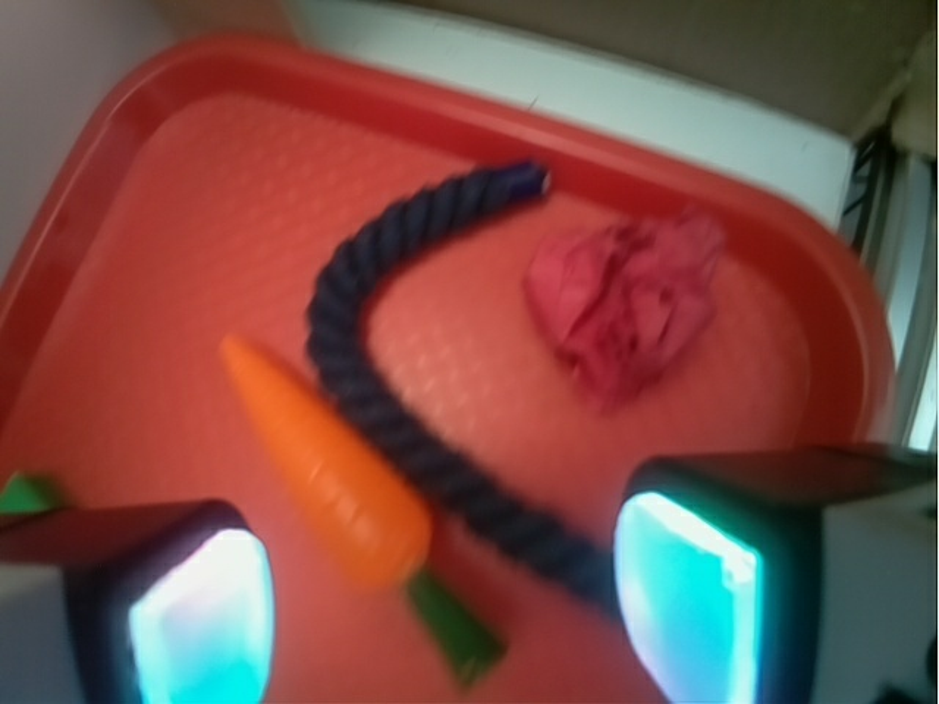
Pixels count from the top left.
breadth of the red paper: 0.050 metres.
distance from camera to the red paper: 0.119 metres.
